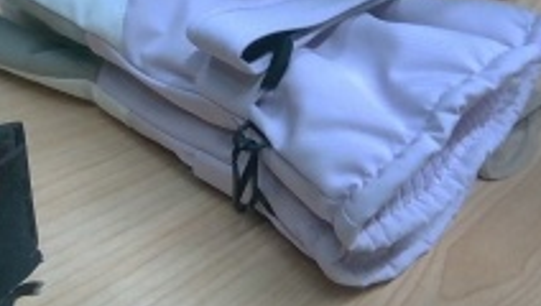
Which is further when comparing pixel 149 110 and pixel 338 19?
pixel 149 110

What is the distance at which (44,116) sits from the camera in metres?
0.24

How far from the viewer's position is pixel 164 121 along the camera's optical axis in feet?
0.70

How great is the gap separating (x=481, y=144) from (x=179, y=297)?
0.12 m

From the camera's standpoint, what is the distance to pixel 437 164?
182mm

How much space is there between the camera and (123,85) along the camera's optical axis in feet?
0.73

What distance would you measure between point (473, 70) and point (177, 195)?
0.363 feet

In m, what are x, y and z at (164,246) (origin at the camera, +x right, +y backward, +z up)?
(-0.035, -0.184, -0.031)

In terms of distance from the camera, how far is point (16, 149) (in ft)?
0.26

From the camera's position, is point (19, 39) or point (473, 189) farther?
point (19, 39)

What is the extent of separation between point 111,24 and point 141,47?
1.6 centimetres

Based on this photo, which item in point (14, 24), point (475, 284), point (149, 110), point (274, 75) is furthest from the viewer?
point (14, 24)

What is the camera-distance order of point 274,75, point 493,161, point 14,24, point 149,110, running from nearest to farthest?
point 274,75, point 149,110, point 493,161, point 14,24

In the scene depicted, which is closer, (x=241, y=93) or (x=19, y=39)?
(x=241, y=93)

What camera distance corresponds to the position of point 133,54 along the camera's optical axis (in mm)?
197

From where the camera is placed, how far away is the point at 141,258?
0.18m

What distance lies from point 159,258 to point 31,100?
0.380 ft

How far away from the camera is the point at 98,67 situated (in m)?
0.23

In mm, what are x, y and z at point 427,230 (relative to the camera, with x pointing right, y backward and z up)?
(53, -192, -26)

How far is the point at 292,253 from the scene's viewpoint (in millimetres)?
187

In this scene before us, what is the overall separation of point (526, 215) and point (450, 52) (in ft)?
0.27

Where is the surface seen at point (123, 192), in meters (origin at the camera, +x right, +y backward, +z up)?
(-0.055, -0.204, -0.015)
